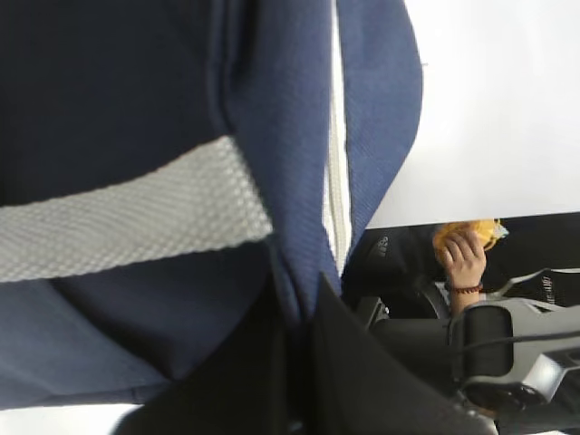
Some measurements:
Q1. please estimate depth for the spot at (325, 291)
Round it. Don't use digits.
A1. four inches

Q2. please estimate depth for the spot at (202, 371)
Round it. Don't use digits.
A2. three inches

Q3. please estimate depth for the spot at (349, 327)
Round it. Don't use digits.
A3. three inches

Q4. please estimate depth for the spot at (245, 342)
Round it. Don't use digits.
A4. three inches

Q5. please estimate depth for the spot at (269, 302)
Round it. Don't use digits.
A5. four inches

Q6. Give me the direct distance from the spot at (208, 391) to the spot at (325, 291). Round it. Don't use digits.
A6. two inches

